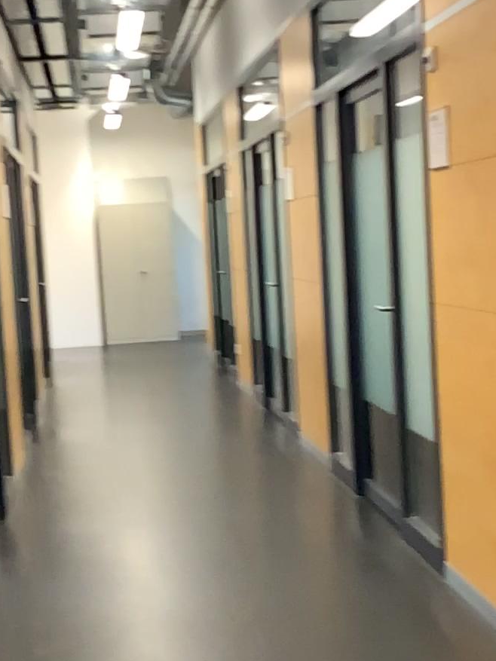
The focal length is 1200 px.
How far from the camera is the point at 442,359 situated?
4257 millimetres

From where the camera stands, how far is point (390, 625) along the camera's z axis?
4.15m

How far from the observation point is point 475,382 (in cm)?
405

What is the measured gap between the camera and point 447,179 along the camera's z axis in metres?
4.02
